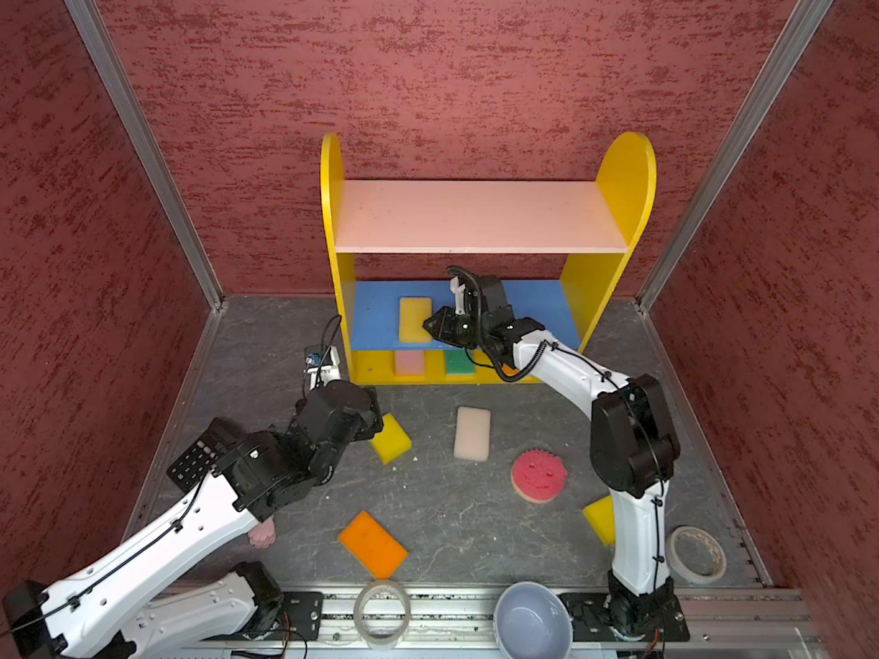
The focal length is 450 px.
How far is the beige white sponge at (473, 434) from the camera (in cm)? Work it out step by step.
Edge pixels: (473, 407), (473, 461)
Physical size ≈ 11.8 cm
Apparent size = 461 − 407 = 54 px
Depth = focal length × physical size ÷ apparent size = 450 × 11.8 ÷ 54 = 98.3 cm
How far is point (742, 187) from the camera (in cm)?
92.9
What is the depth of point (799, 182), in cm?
79.0
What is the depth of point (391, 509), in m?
0.874
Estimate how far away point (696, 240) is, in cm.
107.7
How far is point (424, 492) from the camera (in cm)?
89.7
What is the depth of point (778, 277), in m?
0.832
